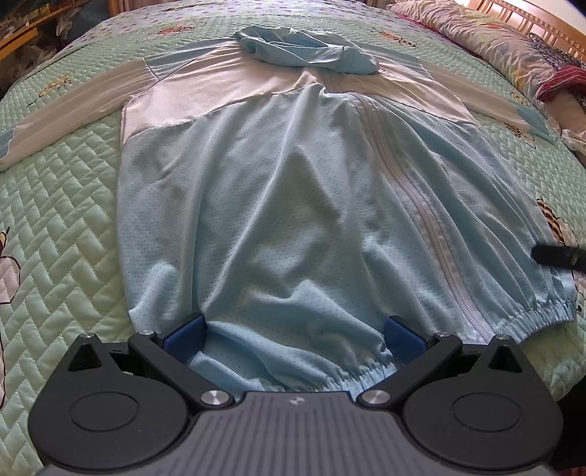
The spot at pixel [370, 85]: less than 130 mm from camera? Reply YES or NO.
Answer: NO
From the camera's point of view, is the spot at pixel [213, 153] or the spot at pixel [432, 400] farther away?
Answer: the spot at pixel [213, 153]
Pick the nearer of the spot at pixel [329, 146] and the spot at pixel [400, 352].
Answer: the spot at pixel [400, 352]
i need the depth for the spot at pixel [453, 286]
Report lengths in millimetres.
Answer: 162 mm
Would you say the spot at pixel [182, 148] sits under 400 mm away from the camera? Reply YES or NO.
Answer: YES
